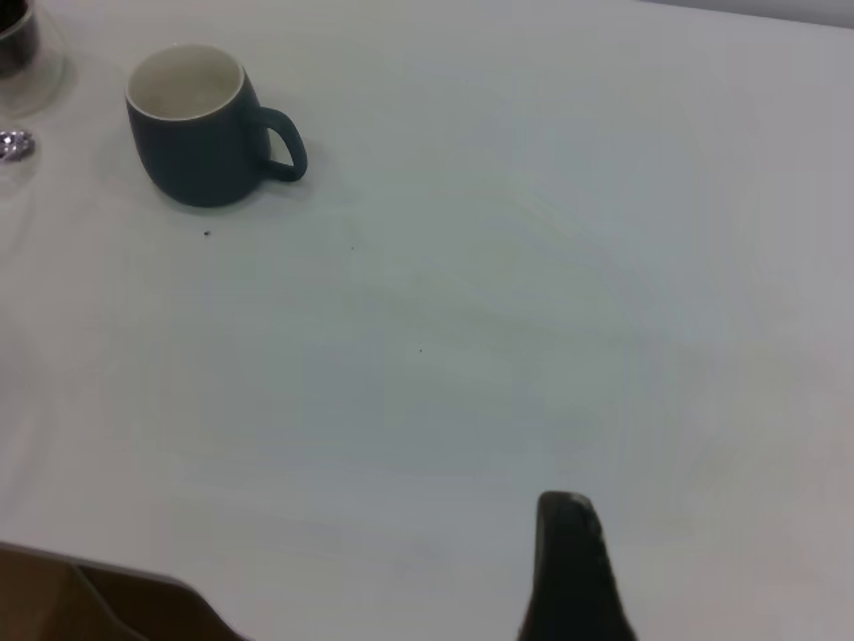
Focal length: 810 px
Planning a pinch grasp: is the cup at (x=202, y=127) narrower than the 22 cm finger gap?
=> Yes
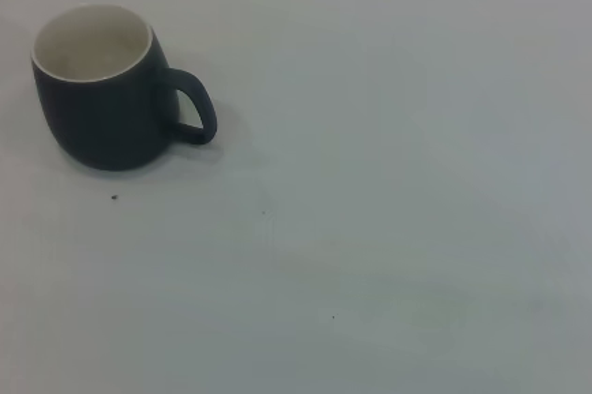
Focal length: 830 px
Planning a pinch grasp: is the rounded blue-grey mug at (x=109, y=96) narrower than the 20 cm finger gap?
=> Yes
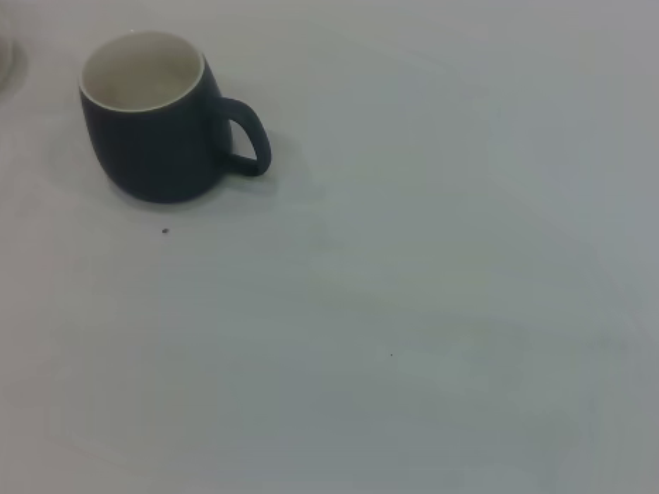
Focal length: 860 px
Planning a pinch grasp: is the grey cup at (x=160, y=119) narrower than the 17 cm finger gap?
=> Yes
